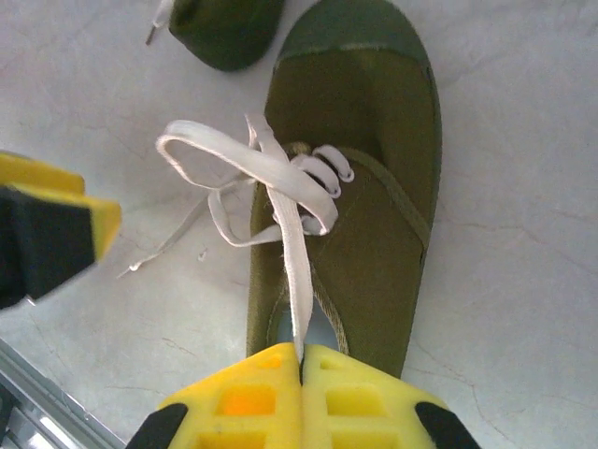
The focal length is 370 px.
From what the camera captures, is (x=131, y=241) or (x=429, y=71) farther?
(x=131, y=241)

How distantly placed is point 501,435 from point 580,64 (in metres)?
0.192

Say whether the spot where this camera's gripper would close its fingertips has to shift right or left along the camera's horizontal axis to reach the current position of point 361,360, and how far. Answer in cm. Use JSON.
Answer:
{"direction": "right", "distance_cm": 2.8}

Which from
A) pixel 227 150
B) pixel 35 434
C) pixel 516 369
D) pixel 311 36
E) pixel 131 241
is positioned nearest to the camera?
pixel 227 150

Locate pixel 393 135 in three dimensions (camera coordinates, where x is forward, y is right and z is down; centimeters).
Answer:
(18.1, 4.9, -4.5)

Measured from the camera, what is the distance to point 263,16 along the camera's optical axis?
23.9cm

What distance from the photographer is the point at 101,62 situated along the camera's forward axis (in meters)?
0.343

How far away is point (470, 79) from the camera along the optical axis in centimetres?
20.6

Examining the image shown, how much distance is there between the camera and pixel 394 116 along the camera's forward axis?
0.182 m

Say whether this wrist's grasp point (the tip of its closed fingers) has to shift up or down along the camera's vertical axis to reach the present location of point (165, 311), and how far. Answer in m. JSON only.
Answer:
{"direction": "down", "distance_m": 0.031}

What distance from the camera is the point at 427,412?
0.200 feet

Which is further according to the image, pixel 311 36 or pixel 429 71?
pixel 311 36

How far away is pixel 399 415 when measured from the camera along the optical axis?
60 millimetres

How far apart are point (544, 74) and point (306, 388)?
20.9cm

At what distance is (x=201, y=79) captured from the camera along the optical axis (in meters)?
0.289

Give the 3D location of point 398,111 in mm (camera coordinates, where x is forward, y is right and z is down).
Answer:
(181, 51, -56)

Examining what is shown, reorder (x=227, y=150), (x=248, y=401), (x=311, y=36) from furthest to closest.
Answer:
(x=311, y=36), (x=227, y=150), (x=248, y=401)

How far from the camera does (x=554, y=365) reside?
0.178 m

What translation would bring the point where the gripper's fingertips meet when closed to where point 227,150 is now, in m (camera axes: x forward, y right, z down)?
(0.014, -0.021, -0.057)

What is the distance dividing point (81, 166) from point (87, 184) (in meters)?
0.020

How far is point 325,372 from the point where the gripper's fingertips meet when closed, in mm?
18

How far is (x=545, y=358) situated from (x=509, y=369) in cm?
1.7

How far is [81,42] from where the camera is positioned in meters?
0.358

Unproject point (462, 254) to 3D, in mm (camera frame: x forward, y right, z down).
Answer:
(199, 91, 16)

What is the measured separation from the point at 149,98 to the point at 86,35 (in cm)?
12.0

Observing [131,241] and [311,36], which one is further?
[131,241]
